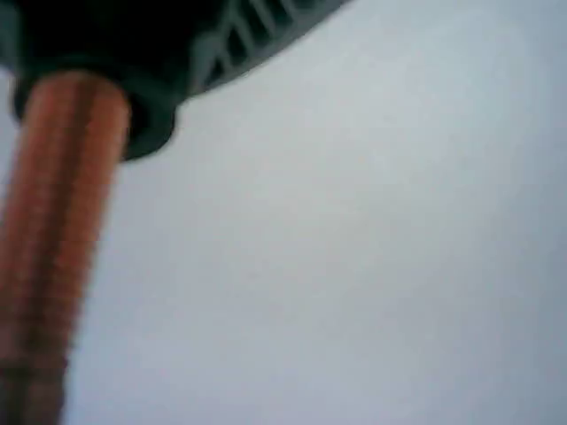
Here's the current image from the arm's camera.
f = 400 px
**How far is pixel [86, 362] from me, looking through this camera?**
about 9.0in

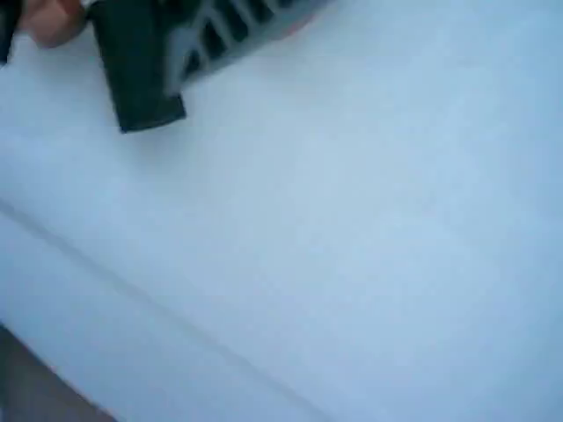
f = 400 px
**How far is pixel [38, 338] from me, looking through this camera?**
about 9.2in

